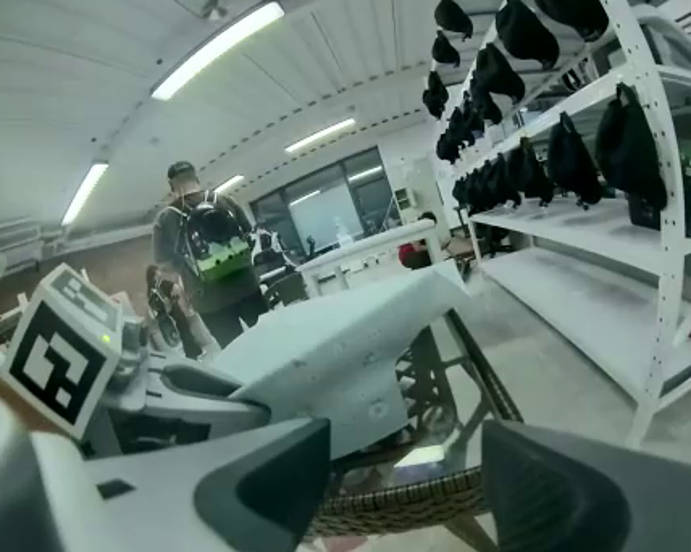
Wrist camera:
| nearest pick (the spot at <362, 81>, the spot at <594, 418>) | the spot at <594, 418> |
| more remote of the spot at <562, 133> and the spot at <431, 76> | the spot at <431, 76> |
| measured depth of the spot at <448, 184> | 4.525 m |
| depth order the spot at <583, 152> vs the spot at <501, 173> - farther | the spot at <501, 173> |
